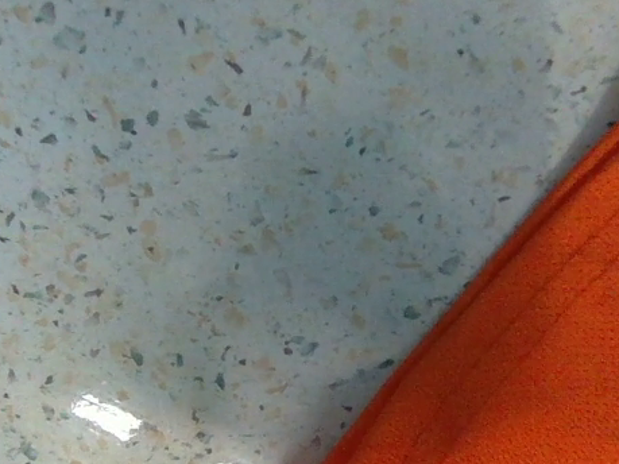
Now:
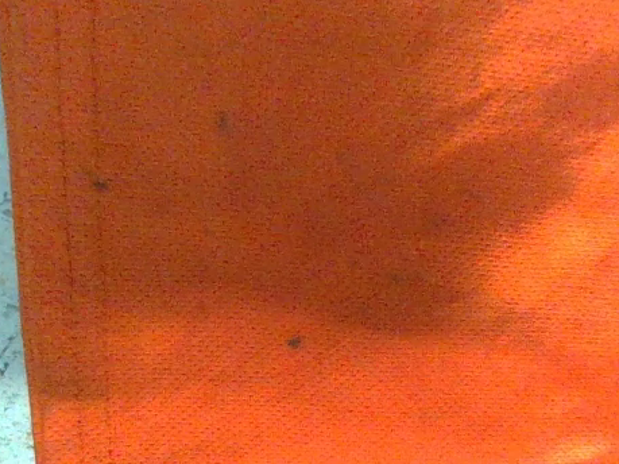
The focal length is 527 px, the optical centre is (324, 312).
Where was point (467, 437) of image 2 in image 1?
out of view
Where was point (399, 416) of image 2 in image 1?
out of view
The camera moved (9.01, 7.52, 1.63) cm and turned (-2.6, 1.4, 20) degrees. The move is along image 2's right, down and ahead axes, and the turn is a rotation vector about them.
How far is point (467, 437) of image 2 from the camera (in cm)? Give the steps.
In image 1: out of view, so can't triangulate
Estimated depth ≈ 12.7 cm
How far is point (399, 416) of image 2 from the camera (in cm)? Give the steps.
In image 1: out of view, so can't triangulate
Estimated depth ≈ 12.3 cm
